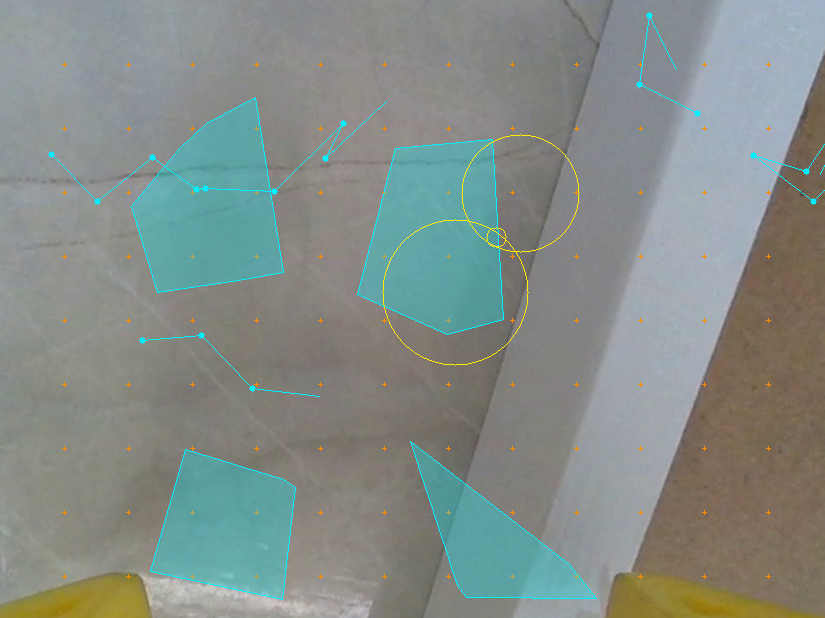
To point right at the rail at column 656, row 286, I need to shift 1.5 inches right and 1.7 inches up.
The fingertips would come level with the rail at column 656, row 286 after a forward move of 0.6 inches.
